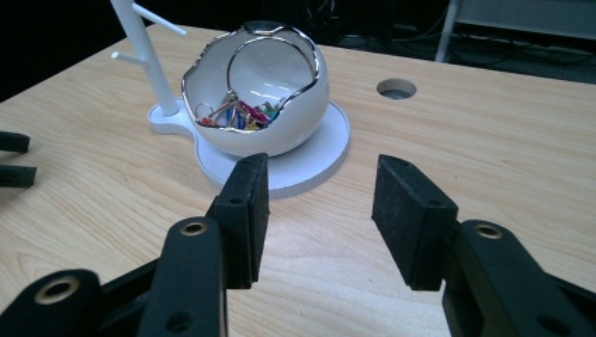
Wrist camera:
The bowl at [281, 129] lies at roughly 10 inches from the camera.
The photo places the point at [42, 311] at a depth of 2 inches.
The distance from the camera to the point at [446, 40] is 57 inches.
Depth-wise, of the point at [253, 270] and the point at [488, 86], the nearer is the point at [253, 270].
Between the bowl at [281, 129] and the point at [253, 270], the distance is 7 inches.
